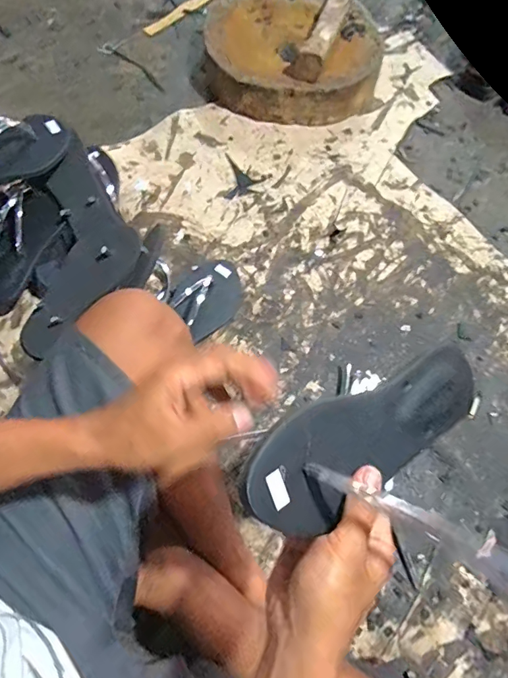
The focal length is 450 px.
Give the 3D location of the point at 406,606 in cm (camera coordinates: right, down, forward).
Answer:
(19.1, 33.7, 57.8)

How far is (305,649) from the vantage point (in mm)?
288

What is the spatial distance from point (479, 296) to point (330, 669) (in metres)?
0.631

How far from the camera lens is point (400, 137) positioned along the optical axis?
88.7 cm

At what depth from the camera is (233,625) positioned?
44.2 cm

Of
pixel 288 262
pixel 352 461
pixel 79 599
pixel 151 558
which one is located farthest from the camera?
pixel 288 262

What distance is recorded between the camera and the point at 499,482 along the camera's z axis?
64.0 centimetres

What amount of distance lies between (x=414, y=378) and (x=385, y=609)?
0.365 metres

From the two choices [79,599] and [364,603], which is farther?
[79,599]

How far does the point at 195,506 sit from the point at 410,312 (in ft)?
1.494

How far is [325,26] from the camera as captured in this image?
2.735ft

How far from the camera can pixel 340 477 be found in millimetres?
332

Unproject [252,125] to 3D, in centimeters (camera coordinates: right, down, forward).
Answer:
(-0.4, -42.2, 87.4)

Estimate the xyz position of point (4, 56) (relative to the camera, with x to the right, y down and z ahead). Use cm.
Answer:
(-54.4, -61.6, 93.9)

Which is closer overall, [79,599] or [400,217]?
[79,599]

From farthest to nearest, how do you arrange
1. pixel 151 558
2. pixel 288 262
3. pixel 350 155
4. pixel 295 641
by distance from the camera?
pixel 350 155 → pixel 288 262 → pixel 151 558 → pixel 295 641

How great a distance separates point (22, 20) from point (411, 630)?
54.49 inches

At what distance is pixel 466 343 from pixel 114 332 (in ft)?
1.785

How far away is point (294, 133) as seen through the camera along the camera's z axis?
2.880ft

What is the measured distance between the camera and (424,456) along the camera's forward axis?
0.647m

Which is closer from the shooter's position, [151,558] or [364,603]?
[364,603]

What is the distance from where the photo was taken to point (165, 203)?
31.42 inches

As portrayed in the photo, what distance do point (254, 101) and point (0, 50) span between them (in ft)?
1.998
